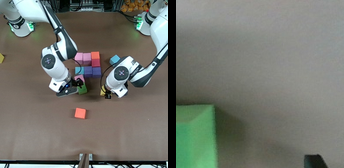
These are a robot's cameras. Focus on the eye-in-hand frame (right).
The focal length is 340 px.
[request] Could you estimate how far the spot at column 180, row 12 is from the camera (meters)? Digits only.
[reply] 0.265
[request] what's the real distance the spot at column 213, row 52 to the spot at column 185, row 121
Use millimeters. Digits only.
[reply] 73
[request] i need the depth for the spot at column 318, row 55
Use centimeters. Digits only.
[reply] 25.5
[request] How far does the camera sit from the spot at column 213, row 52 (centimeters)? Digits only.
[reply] 26.6
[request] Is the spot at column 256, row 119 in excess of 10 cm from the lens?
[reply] yes
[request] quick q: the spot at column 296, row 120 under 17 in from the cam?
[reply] yes
